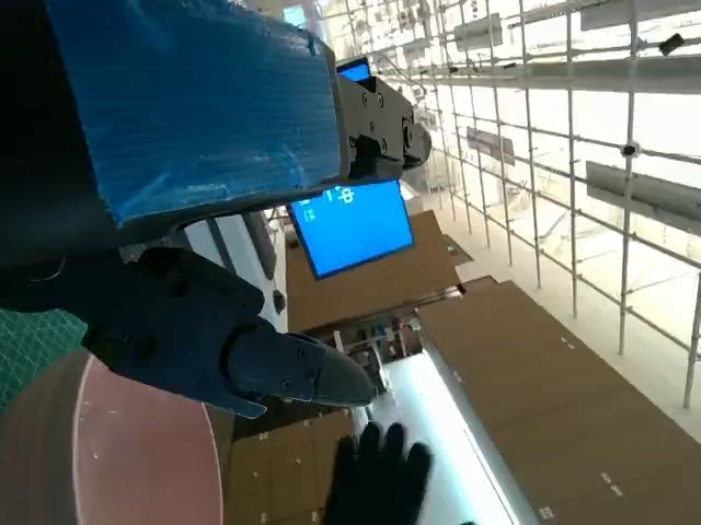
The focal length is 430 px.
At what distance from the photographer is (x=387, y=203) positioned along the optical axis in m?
1.324

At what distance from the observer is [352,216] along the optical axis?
1.296 meters

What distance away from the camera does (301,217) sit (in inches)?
49.00
